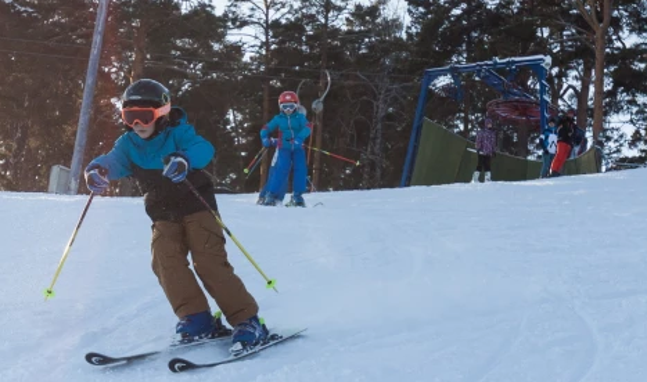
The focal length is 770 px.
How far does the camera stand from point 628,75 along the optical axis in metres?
24.1

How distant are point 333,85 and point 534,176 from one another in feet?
48.8

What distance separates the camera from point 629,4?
24.1m

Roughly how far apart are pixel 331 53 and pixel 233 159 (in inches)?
283

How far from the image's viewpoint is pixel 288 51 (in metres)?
29.3

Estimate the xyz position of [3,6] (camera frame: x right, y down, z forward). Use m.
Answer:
(-10.82, -6.25, 25.97)

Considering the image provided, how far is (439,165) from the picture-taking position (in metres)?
16.4

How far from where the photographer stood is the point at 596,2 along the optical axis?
75.3 ft

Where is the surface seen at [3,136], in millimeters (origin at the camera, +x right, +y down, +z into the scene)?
(-12721, -2176, 30567)

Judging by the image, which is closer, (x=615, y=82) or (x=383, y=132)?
(x=615, y=82)

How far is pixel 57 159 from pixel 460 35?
16.4m

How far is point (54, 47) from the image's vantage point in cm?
2551

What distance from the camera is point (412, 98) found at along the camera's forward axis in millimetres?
28811

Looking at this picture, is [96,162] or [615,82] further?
[615,82]

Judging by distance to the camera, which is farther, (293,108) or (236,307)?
(293,108)

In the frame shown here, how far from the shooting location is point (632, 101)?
1133 inches

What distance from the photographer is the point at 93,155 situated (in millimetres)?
27845

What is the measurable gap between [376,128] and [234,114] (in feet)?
25.3

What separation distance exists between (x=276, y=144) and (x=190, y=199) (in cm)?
605

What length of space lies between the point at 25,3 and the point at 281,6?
9183mm

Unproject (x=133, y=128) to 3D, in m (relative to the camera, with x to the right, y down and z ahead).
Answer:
(-0.97, -0.32, 3.95)

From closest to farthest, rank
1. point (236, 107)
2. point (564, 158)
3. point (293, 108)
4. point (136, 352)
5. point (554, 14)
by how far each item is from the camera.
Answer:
1. point (136, 352)
2. point (293, 108)
3. point (564, 158)
4. point (554, 14)
5. point (236, 107)

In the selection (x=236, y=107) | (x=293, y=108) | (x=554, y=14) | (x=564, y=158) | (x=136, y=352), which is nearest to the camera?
(x=136, y=352)
